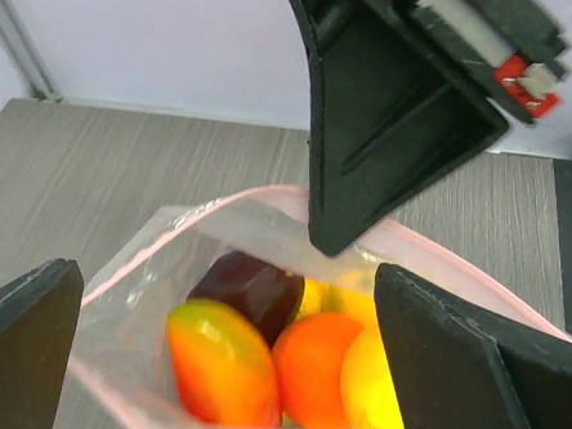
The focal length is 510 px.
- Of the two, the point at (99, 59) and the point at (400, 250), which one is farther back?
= point at (99, 59)
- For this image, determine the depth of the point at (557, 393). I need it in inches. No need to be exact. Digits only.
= 3
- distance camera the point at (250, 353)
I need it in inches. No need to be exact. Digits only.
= 11
